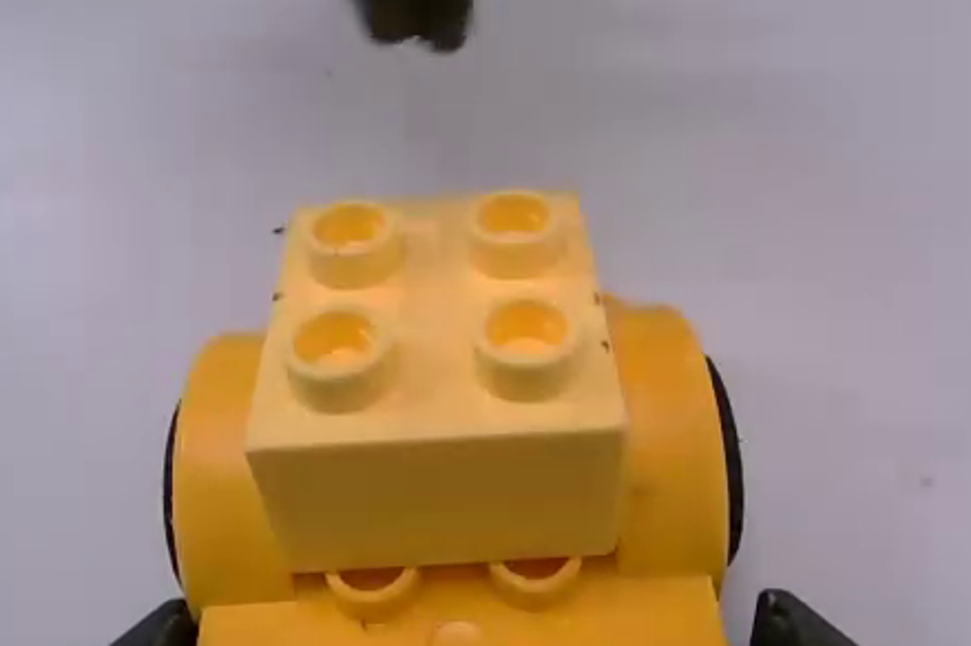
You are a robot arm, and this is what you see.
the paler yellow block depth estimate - 2.9 inches
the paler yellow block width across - 1.2 inches
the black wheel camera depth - 3.7 inches
